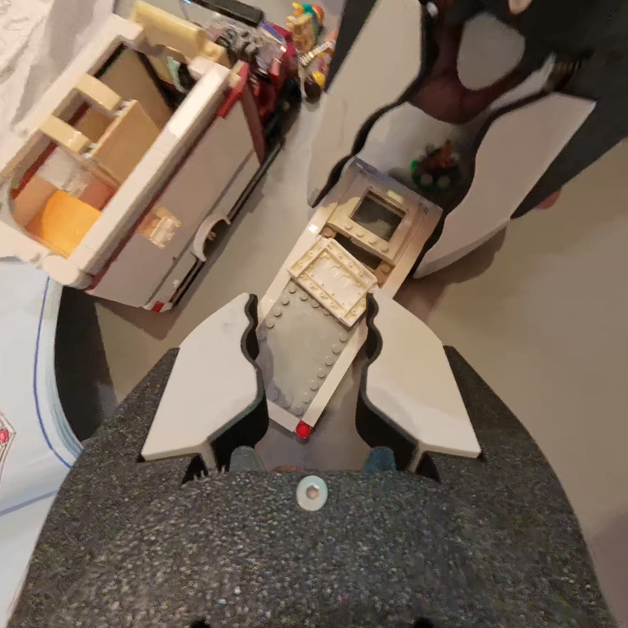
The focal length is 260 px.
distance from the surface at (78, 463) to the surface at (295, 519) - 50 mm
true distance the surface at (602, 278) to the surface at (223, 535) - 237 mm
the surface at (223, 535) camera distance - 44 mm
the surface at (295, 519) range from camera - 46 mm
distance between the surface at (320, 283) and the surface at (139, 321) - 117 mm
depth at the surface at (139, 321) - 166 mm
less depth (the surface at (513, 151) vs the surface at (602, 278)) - The surface at (513, 151)
